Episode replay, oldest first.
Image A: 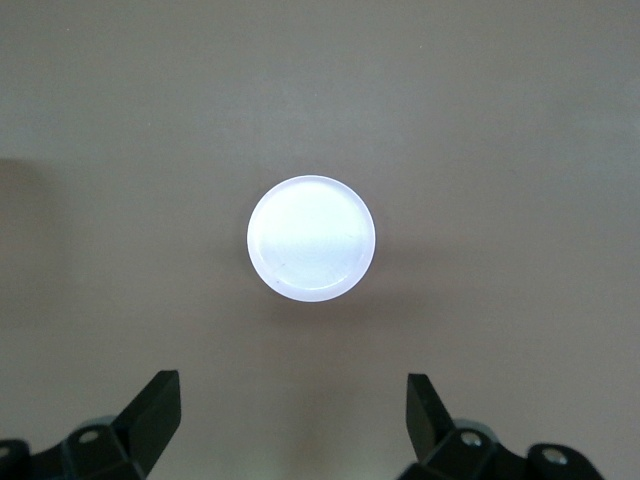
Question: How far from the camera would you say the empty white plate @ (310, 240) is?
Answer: 56.7 centimetres

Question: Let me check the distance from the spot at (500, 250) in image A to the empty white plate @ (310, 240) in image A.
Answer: 28.6 centimetres

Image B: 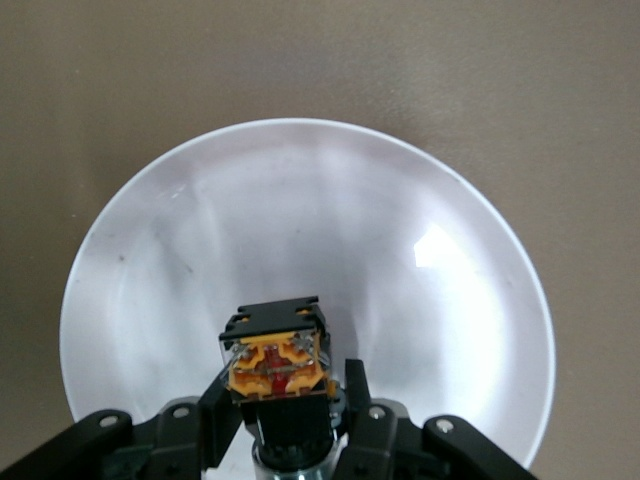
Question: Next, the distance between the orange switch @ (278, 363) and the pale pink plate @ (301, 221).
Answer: 5.1 centimetres

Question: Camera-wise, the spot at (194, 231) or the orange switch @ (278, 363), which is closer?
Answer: the orange switch @ (278, 363)

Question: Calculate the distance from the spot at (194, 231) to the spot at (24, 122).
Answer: 8.4 centimetres

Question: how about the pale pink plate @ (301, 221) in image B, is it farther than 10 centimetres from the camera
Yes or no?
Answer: yes

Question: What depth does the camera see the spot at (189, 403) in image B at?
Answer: 12.1 centimetres

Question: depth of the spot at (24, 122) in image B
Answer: 15.4 centimetres

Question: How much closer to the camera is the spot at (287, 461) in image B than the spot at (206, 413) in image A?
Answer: 49.3 centimetres

